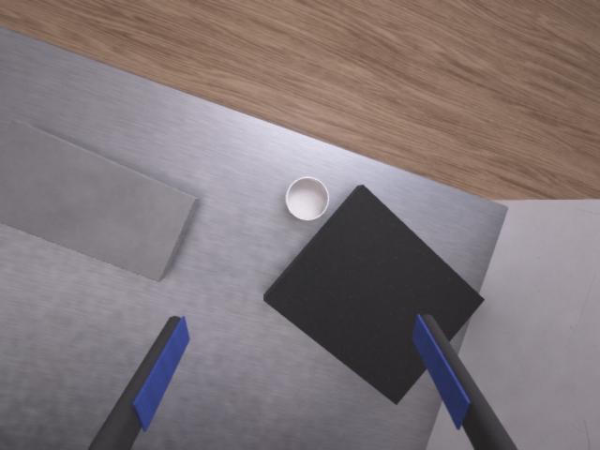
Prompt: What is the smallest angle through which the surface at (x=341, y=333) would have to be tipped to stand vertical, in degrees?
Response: approximately 90°

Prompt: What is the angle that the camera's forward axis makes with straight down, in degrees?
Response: approximately 9°

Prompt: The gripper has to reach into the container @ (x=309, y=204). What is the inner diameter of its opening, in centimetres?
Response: approximately 5.0 centimeters

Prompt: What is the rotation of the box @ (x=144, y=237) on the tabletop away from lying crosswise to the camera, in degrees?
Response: approximately 25°

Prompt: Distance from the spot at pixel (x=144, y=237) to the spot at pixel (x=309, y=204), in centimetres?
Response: approximately 19.7 centimeters

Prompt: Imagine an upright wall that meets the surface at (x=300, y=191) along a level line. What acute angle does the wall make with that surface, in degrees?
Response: approximately 90°

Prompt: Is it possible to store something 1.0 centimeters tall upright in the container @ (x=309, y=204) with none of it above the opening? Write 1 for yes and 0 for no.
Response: 1

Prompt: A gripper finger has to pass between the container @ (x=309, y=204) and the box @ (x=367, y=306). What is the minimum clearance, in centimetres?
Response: approximately 1.4 centimeters

